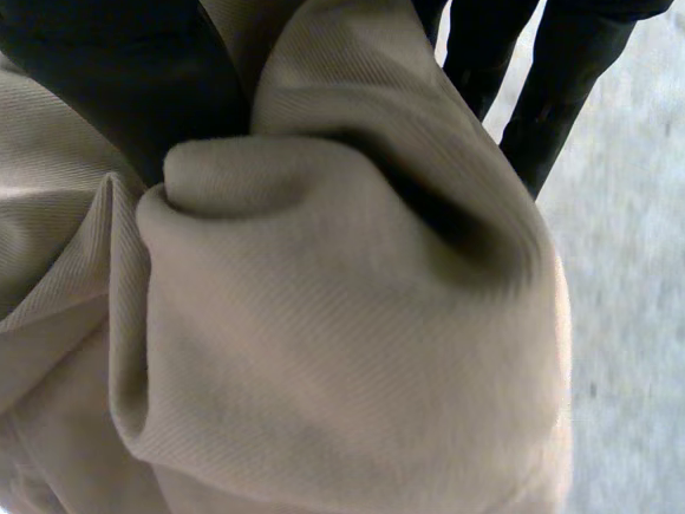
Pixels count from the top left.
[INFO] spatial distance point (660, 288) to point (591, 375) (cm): 11.9
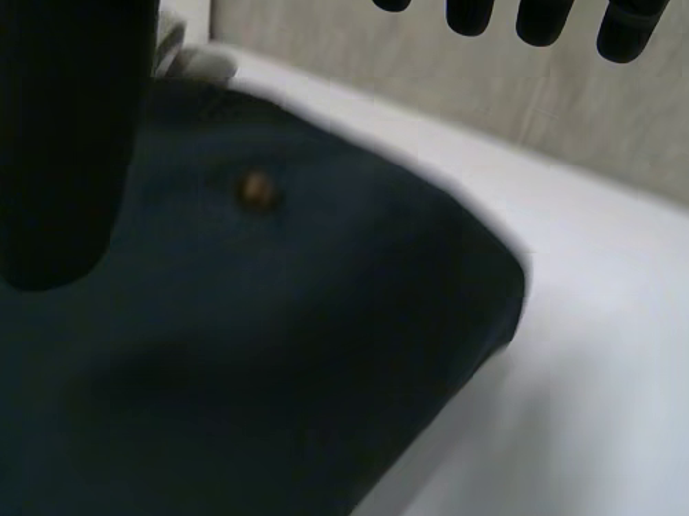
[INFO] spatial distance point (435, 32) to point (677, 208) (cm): 34.2
